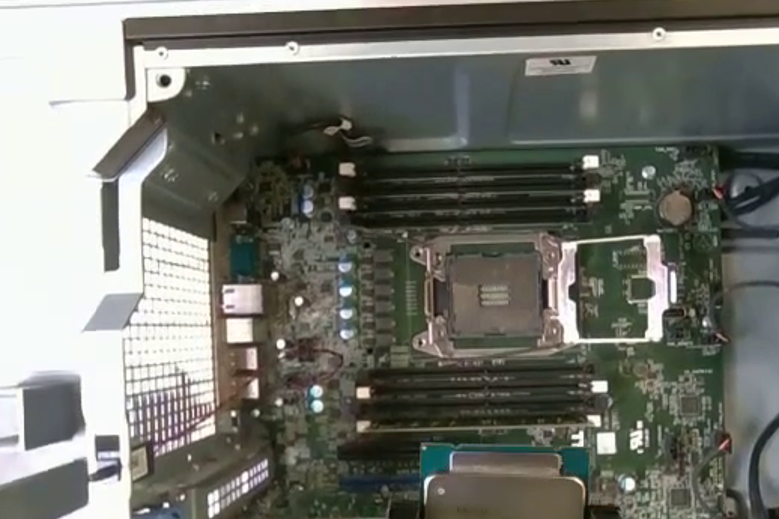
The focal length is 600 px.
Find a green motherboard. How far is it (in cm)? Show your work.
Location: (489, 297)
Edge pixels: (272, 371), (720, 362)
Span in the image = sqrt((720 - 272)^2 + (371 - 362)^2) = 448 px
Real span: about 28.3 cm
Depth = focal length * real span / span in the image = 600 * 28.3 / 448 = 37.9 cm
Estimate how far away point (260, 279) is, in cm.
37.2
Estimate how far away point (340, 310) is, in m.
0.367
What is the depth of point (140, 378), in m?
0.256
